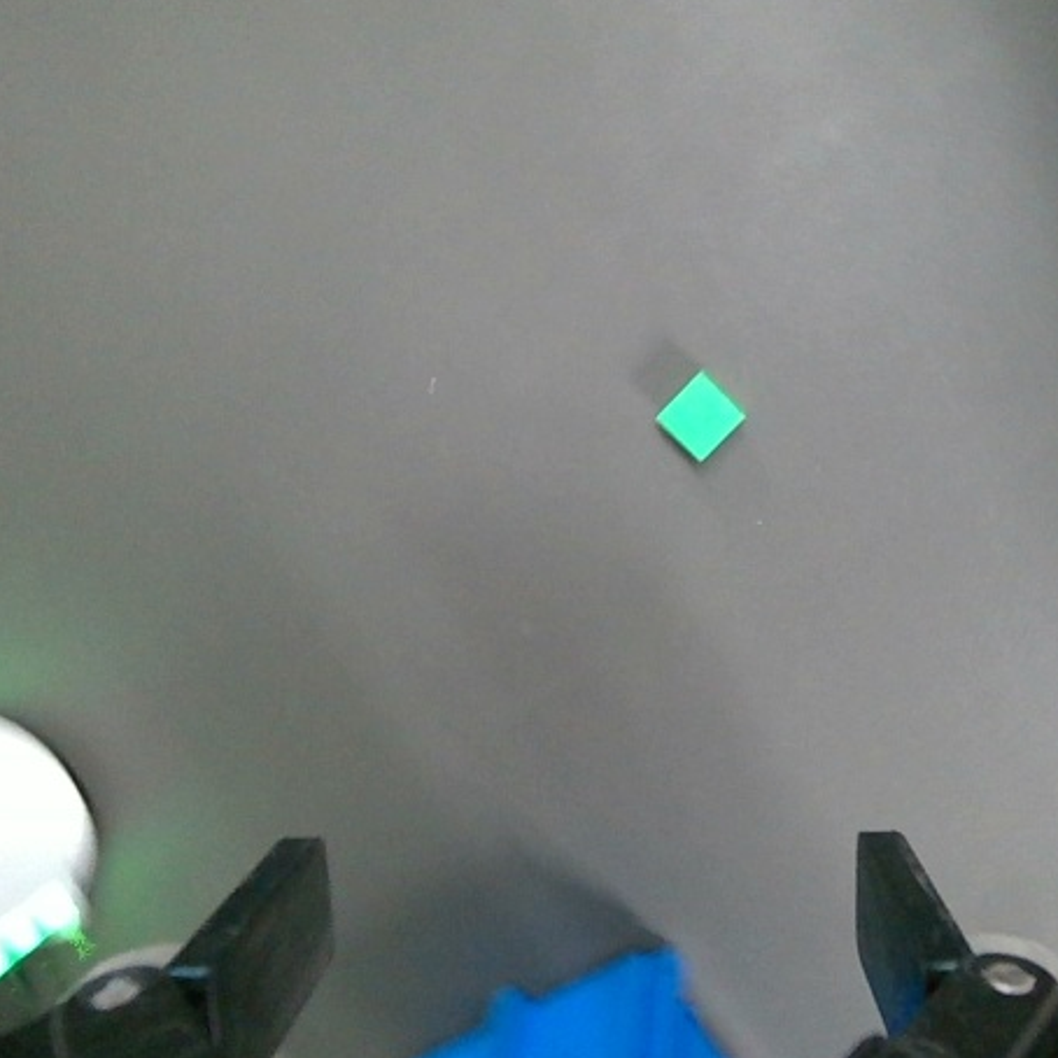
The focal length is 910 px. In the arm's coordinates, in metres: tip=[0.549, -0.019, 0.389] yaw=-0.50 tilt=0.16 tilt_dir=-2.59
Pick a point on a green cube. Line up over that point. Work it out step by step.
Green cube: pixel (700, 415)
Going straight down, the gripper lands at: (688, 507)
Offset right in the picture ≈ 0.008 m
Offset up in the picture ≈ 0.056 m
Picture right, in the arm's axes = (cos(yaw), sin(yaw)) = (cos(-0.50), sin(-0.50)) = (0.878, -0.479)
Picture up, in the arm's axes = (-sin(yaw), cos(yaw)) = (0.479, 0.878)
Move = offset right * picture right + offset up * picture up = 0.008 * (0.878, -0.479) + 0.056 * (0.479, 0.878) = (0.034, 0.045) m
Target = tip + move = (0.549, -0.019) + (0.034, 0.045) = (0.583, 0.026) m
Distance to move = sqrt(0.034^2 + 0.045^2) = 0.056 m
Lined up to begin with (within 0.02 m)? 0.056 >= 0.02, so no
